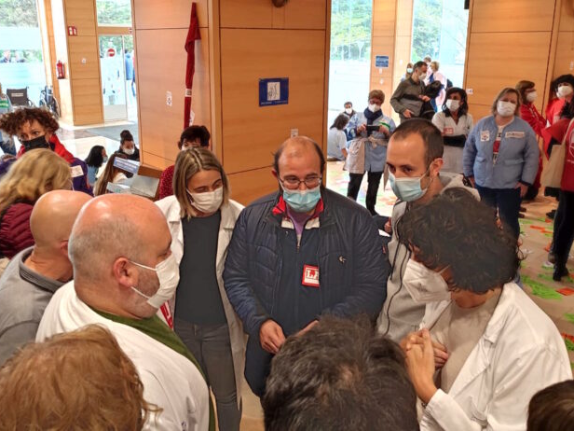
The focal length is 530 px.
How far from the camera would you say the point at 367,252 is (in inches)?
95.4

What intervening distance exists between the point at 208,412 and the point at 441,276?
0.83 metres

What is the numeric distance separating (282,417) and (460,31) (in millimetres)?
15886

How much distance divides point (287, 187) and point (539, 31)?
7.34 metres

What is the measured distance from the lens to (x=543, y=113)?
8.40m

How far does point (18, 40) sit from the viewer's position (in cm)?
1606

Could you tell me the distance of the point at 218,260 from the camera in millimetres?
2685

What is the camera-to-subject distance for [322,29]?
546cm

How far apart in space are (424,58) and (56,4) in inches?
406

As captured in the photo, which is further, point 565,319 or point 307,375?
point 565,319

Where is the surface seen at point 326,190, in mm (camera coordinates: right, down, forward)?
(188, -118, 2523)

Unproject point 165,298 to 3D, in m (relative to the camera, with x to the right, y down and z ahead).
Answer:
(-0.39, 0.27, 1.67)

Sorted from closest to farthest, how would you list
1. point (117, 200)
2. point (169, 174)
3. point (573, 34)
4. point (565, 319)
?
point (117, 200), point (169, 174), point (565, 319), point (573, 34)

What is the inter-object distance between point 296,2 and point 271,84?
2.73 feet

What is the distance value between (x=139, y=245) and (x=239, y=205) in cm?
132

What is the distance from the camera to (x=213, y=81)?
4664mm

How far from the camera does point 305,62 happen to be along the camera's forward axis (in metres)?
5.36

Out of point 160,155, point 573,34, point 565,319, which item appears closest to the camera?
point 565,319

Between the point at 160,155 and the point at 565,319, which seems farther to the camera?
the point at 160,155

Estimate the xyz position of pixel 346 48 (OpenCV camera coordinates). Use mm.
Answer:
(1931, -5441, 17341)

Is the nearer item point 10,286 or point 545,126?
point 10,286

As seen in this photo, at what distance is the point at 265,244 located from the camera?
2465 mm

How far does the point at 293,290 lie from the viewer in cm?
242
